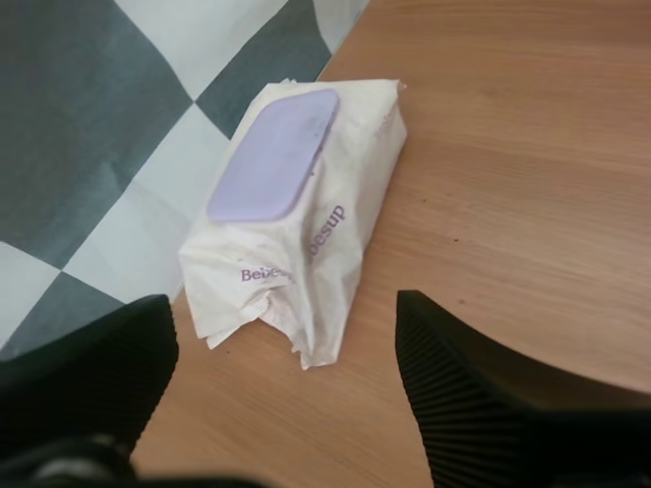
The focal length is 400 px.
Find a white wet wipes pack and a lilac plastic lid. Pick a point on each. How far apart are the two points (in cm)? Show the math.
White wet wipes pack: at (283, 268), depth ~ 23.4 cm
Lilac plastic lid: at (260, 185), depth ~ 23.5 cm
Difference in the image plane ~ 5.1 cm
Depth difference = 23.5 - 23.4 = 0.1 cm
Distance = sqrt(difference in the image plane**2 + depth difference**2) = sqrt(5.1**2 + 0.1**2) = 5.1 cm
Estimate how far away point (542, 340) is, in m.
0.23
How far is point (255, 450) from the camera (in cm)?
24.3
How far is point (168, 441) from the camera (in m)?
0.26
